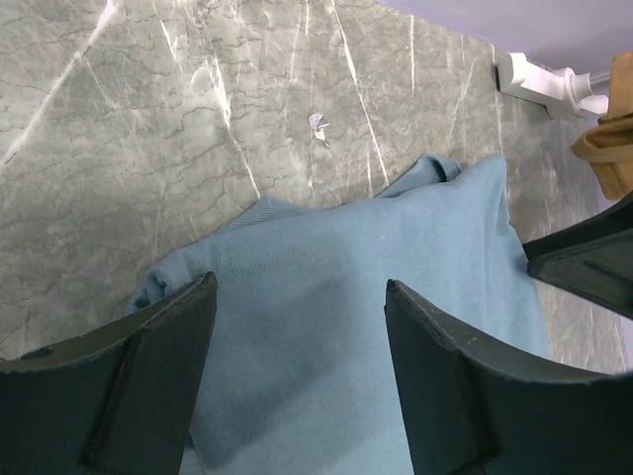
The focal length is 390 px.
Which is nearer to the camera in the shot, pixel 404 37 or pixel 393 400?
pixel 393 400

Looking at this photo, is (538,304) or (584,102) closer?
(538,304)

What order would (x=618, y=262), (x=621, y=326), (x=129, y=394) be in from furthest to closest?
(x=621, y=326), (x=618, y=262), (x=129, y=394)

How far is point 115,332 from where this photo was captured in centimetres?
9.0

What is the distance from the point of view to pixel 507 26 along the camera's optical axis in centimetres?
36.6

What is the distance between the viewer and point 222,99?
0.576 ft

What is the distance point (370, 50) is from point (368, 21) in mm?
21

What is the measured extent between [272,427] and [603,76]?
551mm

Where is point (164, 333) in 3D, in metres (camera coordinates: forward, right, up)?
(0.100, -0.039, -0.024)

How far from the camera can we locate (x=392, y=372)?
0.194m

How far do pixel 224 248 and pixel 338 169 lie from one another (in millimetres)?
94

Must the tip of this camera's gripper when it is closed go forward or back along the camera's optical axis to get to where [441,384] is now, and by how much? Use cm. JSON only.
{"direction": "back", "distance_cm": 6.6}

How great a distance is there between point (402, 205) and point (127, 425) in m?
0.165

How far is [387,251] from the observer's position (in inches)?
7.90

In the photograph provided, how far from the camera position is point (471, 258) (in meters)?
0.248

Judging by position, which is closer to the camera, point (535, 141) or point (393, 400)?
point (393, 400)

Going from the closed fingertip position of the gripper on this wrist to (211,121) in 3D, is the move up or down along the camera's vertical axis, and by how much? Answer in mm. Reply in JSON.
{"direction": "up", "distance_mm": 70}

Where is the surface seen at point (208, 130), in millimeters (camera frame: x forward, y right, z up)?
(169, -47, 48)

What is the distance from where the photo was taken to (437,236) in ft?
0.739

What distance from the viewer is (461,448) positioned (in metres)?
0.072

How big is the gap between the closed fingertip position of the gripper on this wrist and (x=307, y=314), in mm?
27

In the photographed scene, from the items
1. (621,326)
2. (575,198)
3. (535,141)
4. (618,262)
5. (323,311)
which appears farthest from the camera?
(621,326)

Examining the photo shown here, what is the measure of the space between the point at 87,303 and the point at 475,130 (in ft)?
1.082

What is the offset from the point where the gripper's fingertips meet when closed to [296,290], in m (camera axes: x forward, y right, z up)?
(0.020, -0.002, -0.004)

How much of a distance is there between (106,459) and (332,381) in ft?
0.363

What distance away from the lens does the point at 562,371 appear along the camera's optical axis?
0.211 feet

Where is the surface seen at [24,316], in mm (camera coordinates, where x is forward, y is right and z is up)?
(120, -91, -24)
